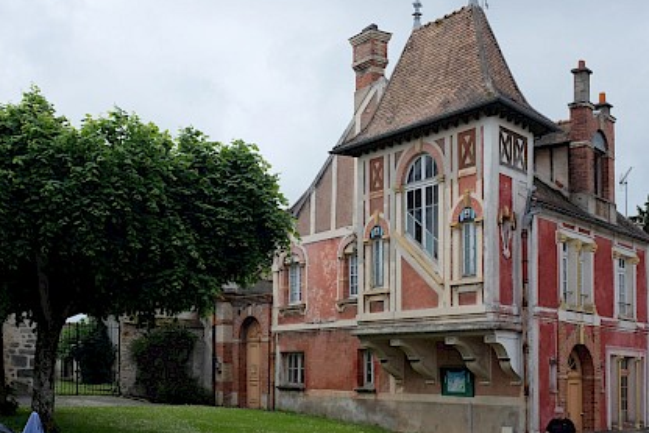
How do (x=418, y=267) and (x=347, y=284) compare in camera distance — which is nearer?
(x=418, y=267)

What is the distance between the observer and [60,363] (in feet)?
142

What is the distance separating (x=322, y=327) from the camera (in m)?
30.6

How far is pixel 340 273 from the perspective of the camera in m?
30.0

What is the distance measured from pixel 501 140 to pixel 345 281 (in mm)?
7734

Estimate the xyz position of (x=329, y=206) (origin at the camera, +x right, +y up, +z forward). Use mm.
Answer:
(167, 312, 31106)

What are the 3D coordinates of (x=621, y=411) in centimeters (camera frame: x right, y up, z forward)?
(844, -556, 2875)

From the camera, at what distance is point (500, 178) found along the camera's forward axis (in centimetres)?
2403

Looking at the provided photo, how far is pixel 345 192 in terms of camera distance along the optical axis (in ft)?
100.0

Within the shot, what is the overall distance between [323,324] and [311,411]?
107 inches

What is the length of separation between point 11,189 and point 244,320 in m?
16.8

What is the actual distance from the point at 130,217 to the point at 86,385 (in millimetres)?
21028

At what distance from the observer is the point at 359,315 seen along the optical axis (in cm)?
2667

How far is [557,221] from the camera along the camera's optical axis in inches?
1024

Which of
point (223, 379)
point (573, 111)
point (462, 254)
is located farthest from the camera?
point (223, 379)

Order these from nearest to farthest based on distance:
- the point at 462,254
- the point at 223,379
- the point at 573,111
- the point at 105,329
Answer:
the point at 462,254 < the point at 573,111 < the point at 223,379 < the point at 105,329

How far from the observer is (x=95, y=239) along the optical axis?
61.5 feet

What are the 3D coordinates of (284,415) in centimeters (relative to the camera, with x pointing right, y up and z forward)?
(-119, -594, 3007)

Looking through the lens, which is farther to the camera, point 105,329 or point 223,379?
point 105,329

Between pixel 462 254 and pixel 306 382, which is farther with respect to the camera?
pixel 306 382

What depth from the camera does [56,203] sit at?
1846 cm

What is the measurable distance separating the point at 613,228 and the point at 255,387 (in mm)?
12868

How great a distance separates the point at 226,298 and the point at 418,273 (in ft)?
35.5
